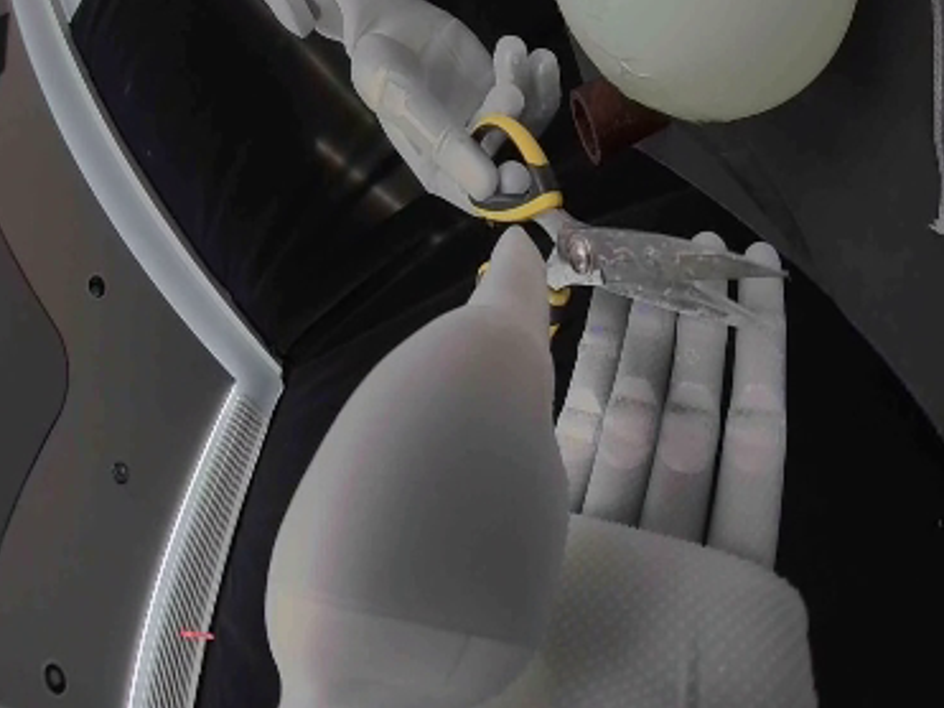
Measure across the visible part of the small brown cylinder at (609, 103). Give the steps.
Real size ≈ 7.5 cm
Opposite edges: (596, 80), (632, 144)
Apparent size = √((632 - 596)² + (144 - 80)²) = 73 px
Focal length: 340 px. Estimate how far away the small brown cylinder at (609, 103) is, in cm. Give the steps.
Distance from the camera = focal length · real size / apparent size = 340 · 7.5 / 73 = 34.9 cm
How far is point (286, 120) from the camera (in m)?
1.009
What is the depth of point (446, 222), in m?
1.295
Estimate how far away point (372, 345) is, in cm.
127.1
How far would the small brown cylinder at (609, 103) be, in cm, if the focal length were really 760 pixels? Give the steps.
Distance from the camera = focal length · real size / apparent size = 760 · 7.5 / 73 = 78.1 cm
